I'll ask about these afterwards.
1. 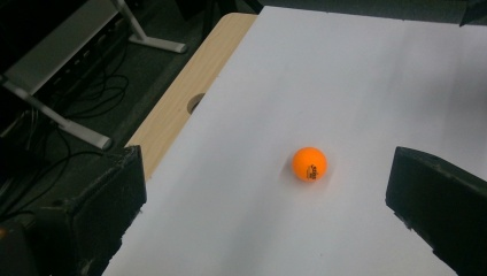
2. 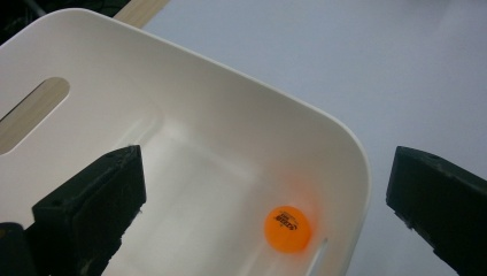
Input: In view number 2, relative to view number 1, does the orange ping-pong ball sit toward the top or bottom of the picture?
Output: bottom
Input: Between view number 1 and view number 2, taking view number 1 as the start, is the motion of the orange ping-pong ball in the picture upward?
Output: no
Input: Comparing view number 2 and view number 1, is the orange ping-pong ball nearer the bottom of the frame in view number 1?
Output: no
